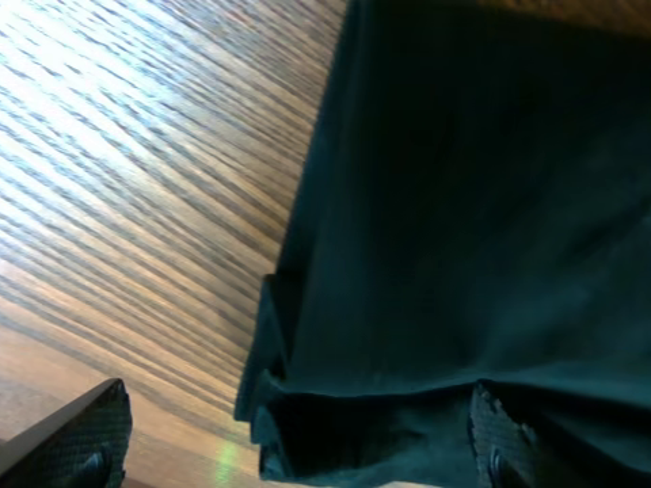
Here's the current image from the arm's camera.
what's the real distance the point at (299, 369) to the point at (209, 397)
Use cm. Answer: 6.7 centimeters
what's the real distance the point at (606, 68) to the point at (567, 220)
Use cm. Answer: 3.1 centimeters
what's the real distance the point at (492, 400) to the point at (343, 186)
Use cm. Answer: 5.1 centimeters
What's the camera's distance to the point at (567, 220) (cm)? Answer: 9.5 centimeters
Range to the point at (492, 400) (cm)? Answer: 8.5 centimeters
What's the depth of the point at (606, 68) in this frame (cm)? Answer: 7.8 centimeters
